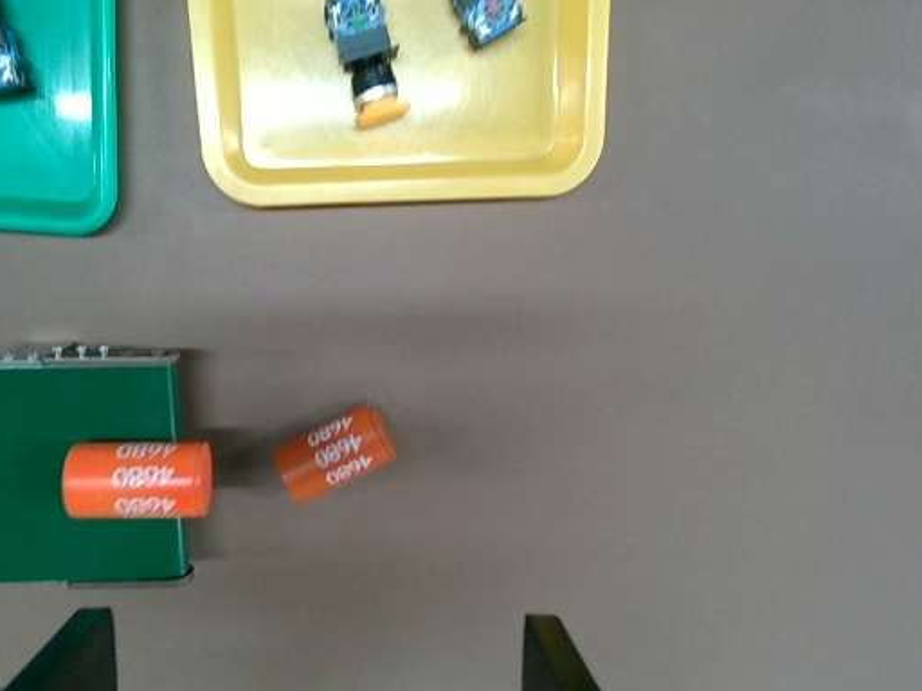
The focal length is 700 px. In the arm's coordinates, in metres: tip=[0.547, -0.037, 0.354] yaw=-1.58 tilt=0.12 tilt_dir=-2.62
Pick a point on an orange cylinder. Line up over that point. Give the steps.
Orange cylinder: at (137, 477)
Where the gripper would land: (323, 354)
Error right in the picture ≈ -0.115 m
Error up in the picture ≈ -0.057 m
Picture right, in the arm's axes = (cos(yaw), sin(yaw)) = (cos(-1.58), sin(-1.58)) = (-0.009, -1.000)
Picture up, in the arm's axes = (-sin(yaw), cos(yaw)) = (1.000, -0.009)
Move = error right × picture right + error up × picture up = -0.115 × (-0.009, -1.000) + (-0.057) × (1.000, -0.009) = (-0.056, 0.116) m
Goal = tip + move = (0.547, -0.037) + (-0.056, 0.116) = (0.491, 0.079) m
Distance to move = √((-0.056)² + 0.116²) = 0.129 m
Already lined up (within 0.02 m)? 0.129 ≥ 0.02, so no
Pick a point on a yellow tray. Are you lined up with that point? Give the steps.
Yellow tray: at (505, 121)
Where the gripper would land: (323, 354)
Error right in the picture ≈ 0.131 m
Error up in the picture ≈ 0.161 m
Picture right, in the arm's axes = (cos(yaw), sin(yaw)) = (cos(-1.58), sin(-1.58)) = (-0.009, -1.000)
Picture up, in the arm's axes = (-sin(yaw), cos(yaw)) = (1.000, -0.009)
Move = error right × picture right + error up × picture up = 0.131 × (-0.009, -1.000) + 0.161 × (1.000, -0.009) = (0.160, -0.132) m
Goal = tip + move = (0.547, -0.037) + (0.160, -0.132) = (0.707, -0.169) m
Distance to move = √(0.160² + (-0.132)²) = 0.207 m
Lined up (within 0.02 m)? 0.207 ≥ 0.02, so no
